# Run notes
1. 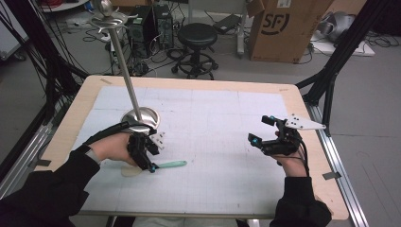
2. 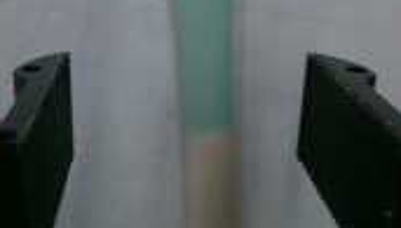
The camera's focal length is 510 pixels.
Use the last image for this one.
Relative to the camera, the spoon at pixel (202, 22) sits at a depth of 5.0 inches.
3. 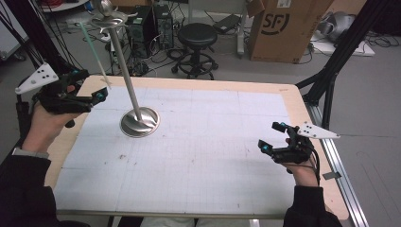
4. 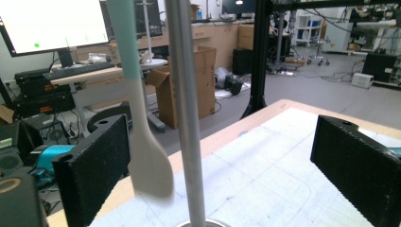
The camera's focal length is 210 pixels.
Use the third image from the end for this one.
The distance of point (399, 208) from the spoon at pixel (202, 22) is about 3.0 inches.
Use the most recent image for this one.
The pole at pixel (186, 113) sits 6.9 inches from the camera.
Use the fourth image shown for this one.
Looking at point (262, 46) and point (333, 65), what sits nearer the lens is point (262, 46).
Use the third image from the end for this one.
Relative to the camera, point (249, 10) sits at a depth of 5.1 inches.
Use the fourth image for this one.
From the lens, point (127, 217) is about 14.4 inches away.
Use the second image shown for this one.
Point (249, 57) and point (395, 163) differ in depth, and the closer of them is point (395, 163).
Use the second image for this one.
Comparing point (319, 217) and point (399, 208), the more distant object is point (319, 217).
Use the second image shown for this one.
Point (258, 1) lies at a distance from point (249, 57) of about 0.6 inches.
